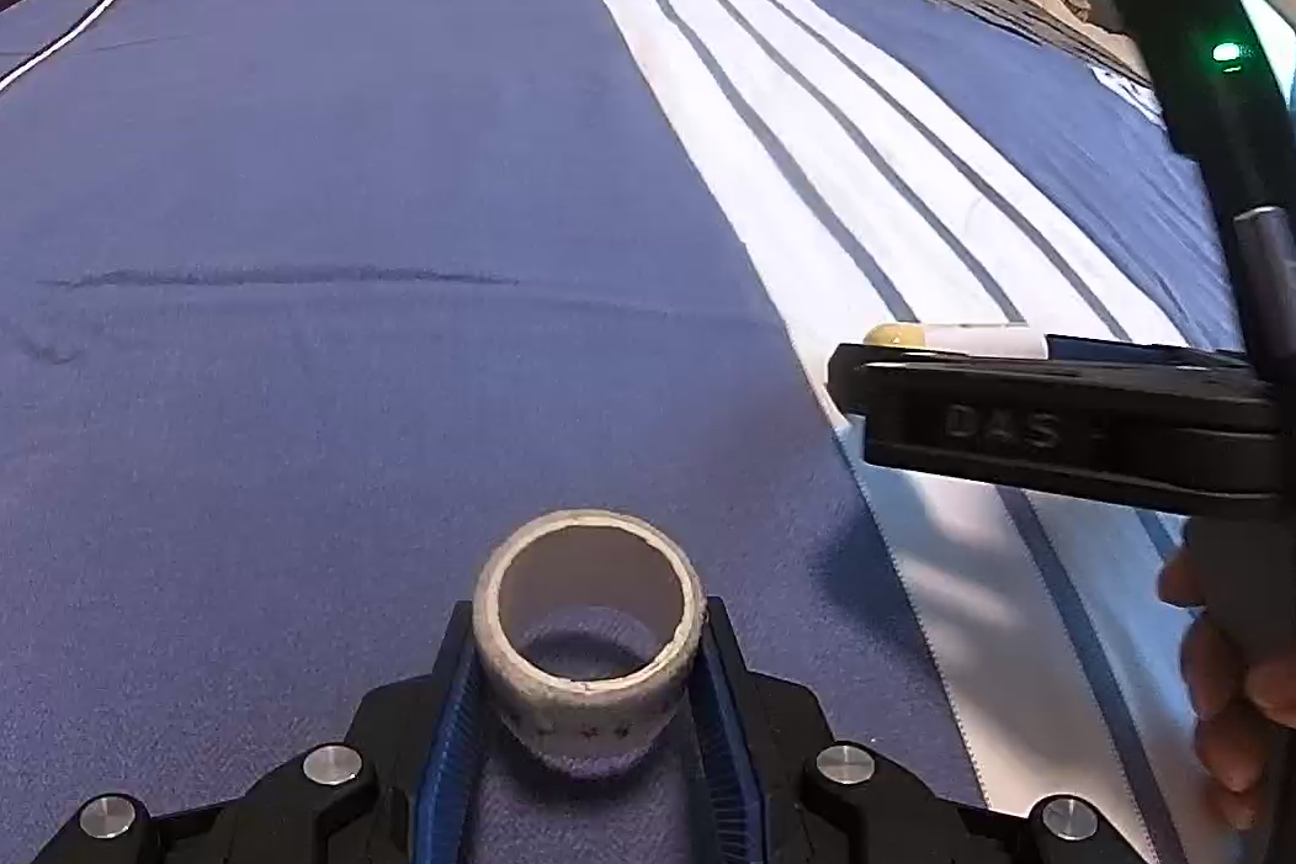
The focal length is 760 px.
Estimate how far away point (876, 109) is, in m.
0.382
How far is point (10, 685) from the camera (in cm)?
11.4
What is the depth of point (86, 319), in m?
0.189
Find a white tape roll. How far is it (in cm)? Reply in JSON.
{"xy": [566, 558], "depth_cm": 11.9}
